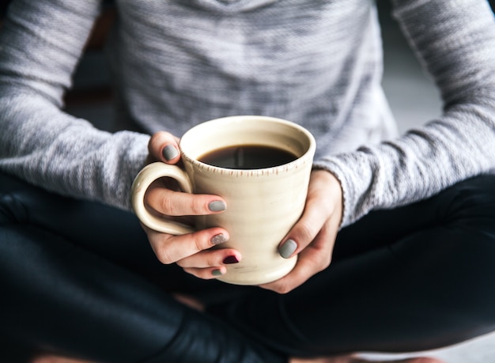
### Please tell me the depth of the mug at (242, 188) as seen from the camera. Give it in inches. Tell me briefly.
I'd say 20.0 in.

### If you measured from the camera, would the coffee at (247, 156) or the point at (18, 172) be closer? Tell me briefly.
the coffee at (247, 156)

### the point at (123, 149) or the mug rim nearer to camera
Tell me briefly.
Closer: the mug rim

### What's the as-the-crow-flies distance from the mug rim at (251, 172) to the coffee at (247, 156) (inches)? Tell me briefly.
Just about 2.7 in.

